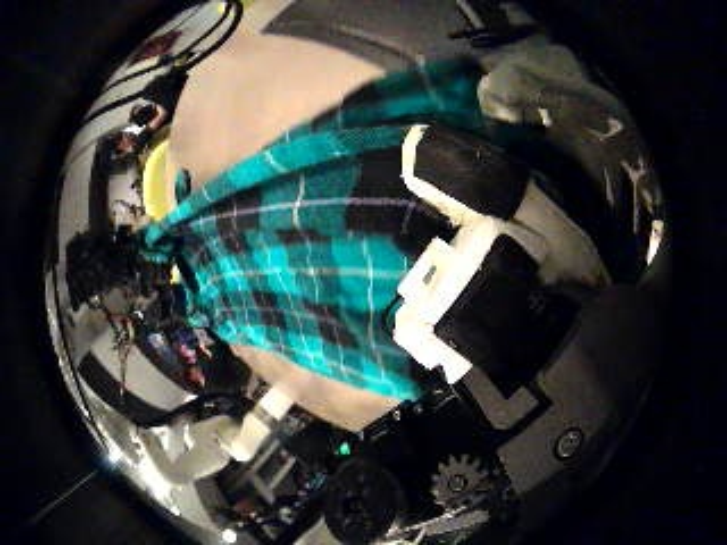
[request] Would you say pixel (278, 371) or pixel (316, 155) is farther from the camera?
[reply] pixel (278, 371)
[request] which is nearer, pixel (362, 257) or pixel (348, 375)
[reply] pixel (362, 257)
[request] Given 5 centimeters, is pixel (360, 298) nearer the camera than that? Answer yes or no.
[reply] no
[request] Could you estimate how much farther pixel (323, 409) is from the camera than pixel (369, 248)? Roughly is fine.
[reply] about 19 centimeters
